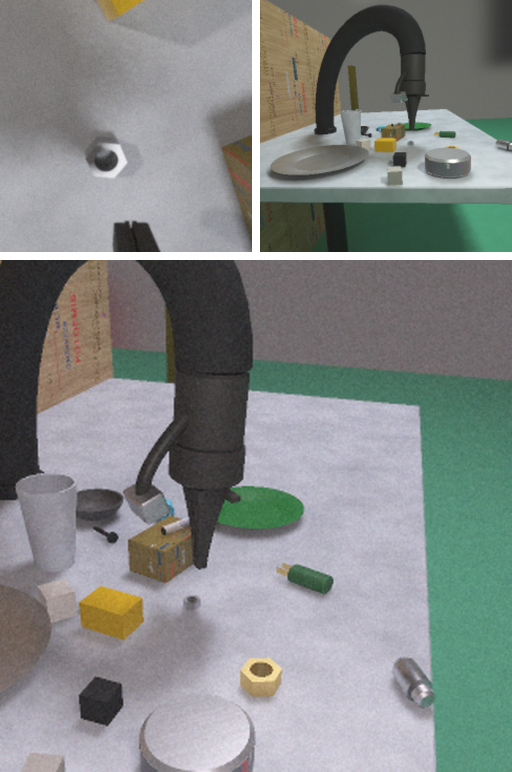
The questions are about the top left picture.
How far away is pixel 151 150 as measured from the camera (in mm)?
139

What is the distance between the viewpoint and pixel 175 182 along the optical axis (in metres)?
0.146

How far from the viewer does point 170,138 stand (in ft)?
0.456

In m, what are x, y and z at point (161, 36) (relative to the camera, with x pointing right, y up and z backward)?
(0.014, 0.036, -0.125)

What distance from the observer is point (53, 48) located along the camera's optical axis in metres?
0.119

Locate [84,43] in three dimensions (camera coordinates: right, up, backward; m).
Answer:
(-0.017, 0.034, -0.120)

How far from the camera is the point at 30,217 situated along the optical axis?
0.138m

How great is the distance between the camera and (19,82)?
0.393 feet

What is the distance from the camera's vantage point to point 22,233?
0.459ft

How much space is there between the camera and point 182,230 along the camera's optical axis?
15.5 centimetres

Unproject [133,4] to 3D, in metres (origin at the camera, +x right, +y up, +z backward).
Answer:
(0.002, 0.037, -0.092)

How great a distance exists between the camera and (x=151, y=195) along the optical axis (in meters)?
0.146
